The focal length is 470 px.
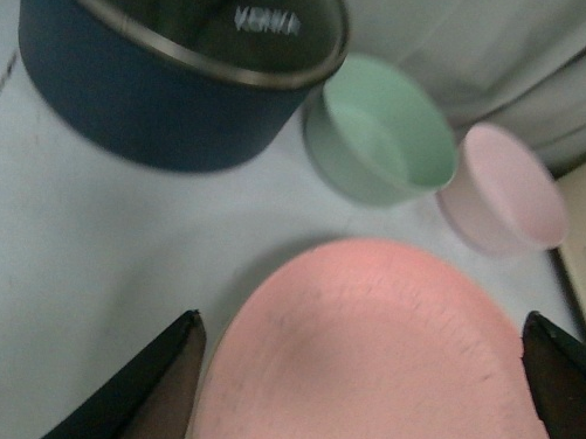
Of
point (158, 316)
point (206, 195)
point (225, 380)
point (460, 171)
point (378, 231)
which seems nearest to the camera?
point (225, 380)

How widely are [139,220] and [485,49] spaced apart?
298 millimetres

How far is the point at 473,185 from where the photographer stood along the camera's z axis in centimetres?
34.9

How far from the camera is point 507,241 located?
358 millimetres

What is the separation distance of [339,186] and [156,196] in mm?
123

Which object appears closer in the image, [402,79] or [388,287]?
[388,287]

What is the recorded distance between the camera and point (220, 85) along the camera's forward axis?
7.88 inches

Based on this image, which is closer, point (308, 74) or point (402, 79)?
point (308, 74)

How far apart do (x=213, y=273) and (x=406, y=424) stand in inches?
5.18

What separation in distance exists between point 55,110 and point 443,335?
0.257m

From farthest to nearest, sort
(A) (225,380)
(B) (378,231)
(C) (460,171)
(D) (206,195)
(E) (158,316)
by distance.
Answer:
(C) (460,171) → (B) (378,231) → (D) (206,195) → (E) (158,316) → (A) (225,380)

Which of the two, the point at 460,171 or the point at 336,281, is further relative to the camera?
the point at 460,171

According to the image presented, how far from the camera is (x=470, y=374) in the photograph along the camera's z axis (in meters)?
0.285

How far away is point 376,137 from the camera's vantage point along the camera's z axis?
374mm

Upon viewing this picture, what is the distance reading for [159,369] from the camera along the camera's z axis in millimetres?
80

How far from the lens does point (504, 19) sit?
342 millimetres

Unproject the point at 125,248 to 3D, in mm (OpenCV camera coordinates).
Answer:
(-81, 14, 230)

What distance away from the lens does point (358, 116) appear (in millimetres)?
373

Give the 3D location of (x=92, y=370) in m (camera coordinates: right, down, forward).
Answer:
(-0.082, 0.062, 0.195)

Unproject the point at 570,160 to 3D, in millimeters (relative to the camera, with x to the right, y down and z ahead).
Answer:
(276, -59, 451)

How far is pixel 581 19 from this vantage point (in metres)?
0.320

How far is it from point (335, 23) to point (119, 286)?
0.174 metres

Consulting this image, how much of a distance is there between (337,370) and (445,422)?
0.244ft
